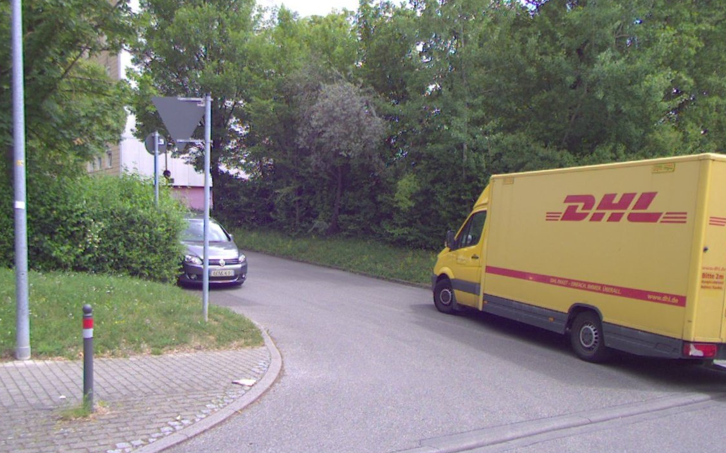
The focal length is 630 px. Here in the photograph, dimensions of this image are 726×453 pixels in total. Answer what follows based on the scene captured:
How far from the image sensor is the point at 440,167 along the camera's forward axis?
1889cm

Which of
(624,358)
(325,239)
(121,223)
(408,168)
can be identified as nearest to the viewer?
(624,358)

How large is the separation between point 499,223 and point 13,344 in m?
8.11

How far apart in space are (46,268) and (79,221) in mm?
1031

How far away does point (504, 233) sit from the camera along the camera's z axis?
11374 mm

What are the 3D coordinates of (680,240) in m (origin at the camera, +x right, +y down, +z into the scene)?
(3.64, 0.17, 7.96)

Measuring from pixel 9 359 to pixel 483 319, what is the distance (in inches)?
336

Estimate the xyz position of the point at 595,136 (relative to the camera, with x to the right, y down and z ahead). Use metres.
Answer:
(6.17, -2.32, 18.29)

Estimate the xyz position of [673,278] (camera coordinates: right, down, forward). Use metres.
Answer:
(3.58, 0.60, 7.99)

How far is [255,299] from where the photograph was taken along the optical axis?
12727mm

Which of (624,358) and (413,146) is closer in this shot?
(624,358)

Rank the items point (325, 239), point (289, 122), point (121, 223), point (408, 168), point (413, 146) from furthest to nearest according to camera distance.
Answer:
point (289, 122) → point (325, 239) → point (413, 146) → point (408, 168) → point (121, 223)

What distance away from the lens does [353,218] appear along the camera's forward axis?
2237 centimetres

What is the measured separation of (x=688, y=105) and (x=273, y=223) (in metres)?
15.2

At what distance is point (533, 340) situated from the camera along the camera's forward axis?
10.5 meters

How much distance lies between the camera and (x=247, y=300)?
12.4 metres

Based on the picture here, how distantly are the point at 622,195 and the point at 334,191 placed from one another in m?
14.7

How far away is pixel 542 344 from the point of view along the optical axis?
10144 mm

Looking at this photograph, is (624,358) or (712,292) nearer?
(712,292)

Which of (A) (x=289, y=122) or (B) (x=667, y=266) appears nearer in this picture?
(B) (x=667, y=266)

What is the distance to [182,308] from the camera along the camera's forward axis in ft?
28.6

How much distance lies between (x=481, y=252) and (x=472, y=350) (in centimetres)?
314

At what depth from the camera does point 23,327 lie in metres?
6.70
